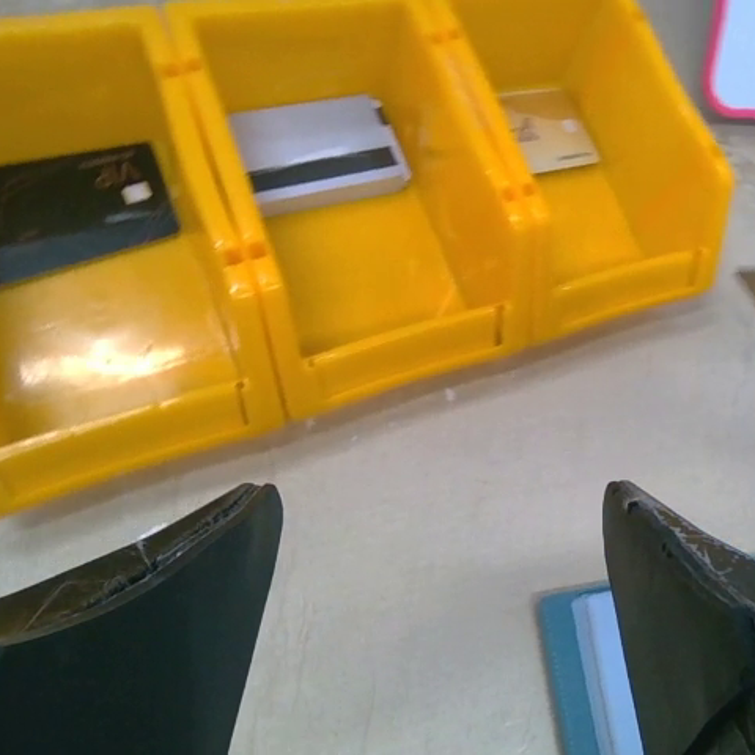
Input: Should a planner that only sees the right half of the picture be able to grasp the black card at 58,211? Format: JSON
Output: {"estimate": "no"}
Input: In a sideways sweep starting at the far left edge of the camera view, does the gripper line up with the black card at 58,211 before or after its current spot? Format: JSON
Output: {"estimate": "before"}
